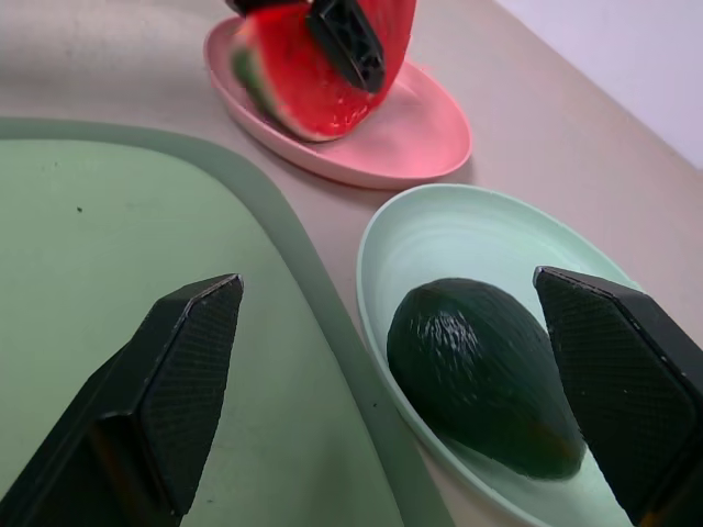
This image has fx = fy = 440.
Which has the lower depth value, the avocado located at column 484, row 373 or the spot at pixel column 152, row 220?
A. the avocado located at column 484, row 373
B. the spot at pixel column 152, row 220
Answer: A
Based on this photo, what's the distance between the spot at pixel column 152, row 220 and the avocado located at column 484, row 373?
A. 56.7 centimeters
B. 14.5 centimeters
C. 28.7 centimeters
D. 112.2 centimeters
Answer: B
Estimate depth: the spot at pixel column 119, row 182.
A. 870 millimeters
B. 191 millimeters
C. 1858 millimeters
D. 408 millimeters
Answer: B
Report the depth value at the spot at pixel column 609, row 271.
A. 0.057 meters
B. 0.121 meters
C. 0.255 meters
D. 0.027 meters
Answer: C
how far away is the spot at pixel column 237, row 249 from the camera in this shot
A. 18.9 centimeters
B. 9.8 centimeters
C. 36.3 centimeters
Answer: A
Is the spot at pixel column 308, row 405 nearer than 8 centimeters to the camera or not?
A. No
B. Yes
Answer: A
